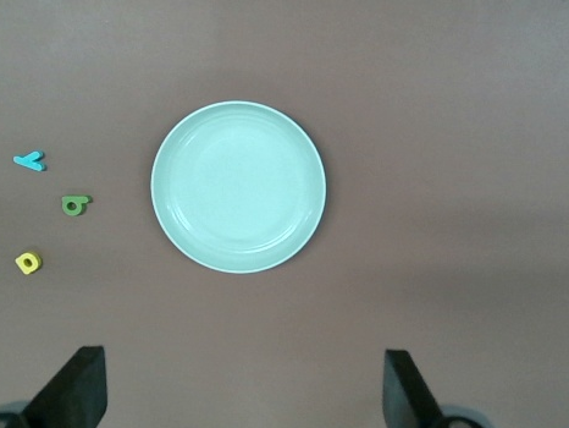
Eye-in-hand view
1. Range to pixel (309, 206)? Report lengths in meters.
0.546 meters
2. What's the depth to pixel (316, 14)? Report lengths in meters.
0.507 meters
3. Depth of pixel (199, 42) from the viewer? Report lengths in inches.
20.4 inches
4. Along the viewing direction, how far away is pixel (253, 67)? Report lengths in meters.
0.523 meters
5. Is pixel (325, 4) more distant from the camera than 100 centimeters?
no
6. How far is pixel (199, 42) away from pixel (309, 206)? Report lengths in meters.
0.222 meters
